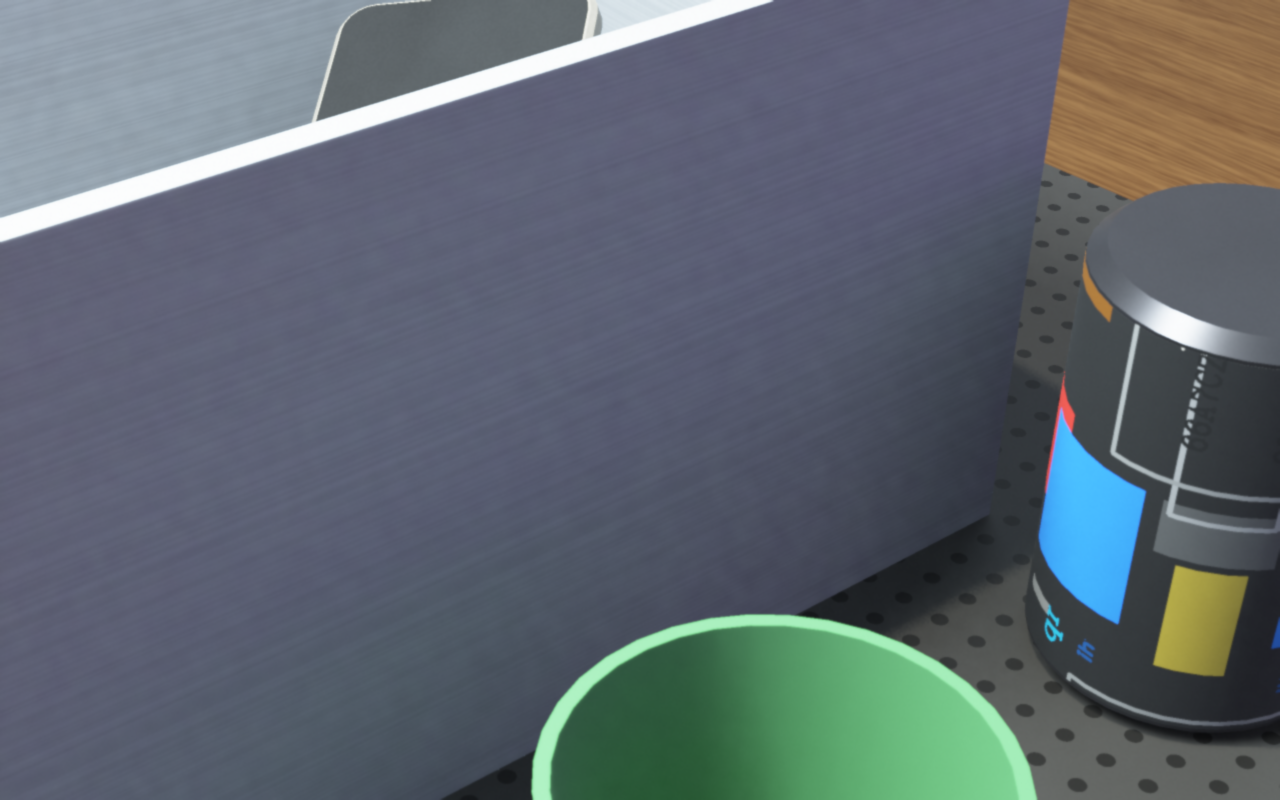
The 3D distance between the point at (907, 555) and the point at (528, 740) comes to 12.0 cm.
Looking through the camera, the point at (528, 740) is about 47.3 cm away.
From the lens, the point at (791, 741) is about 40.4 cm away.
